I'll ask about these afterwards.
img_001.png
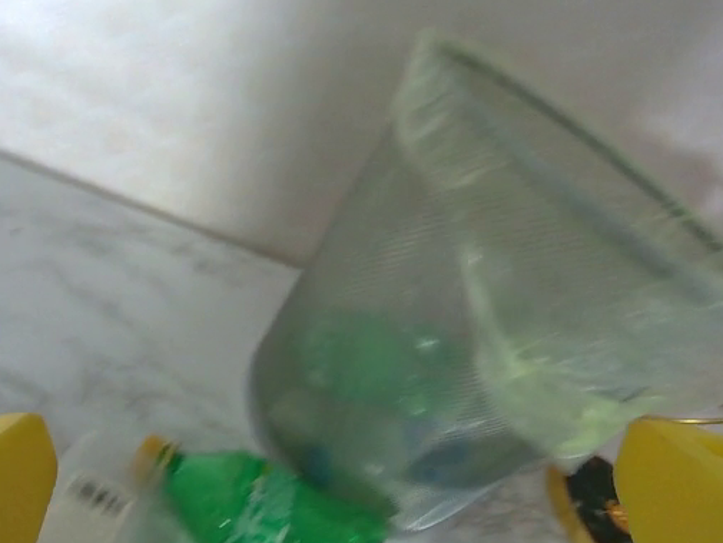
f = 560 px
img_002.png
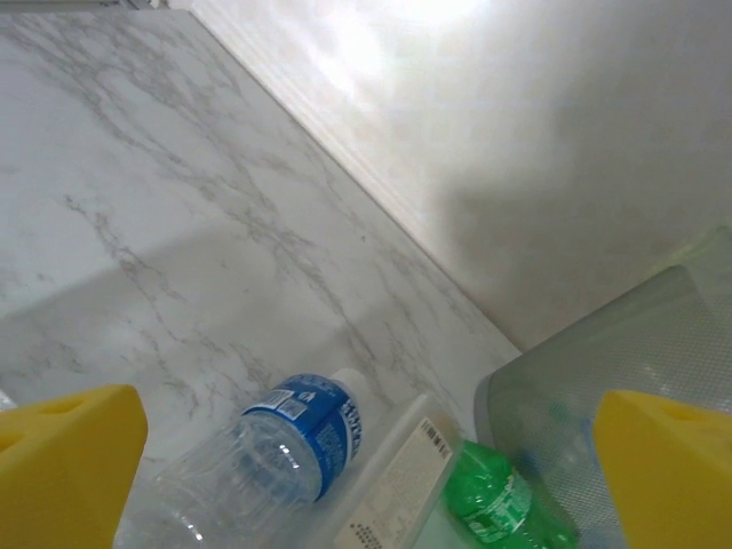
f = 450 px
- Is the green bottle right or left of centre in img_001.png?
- Left.
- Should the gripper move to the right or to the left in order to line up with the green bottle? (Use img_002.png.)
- Right.
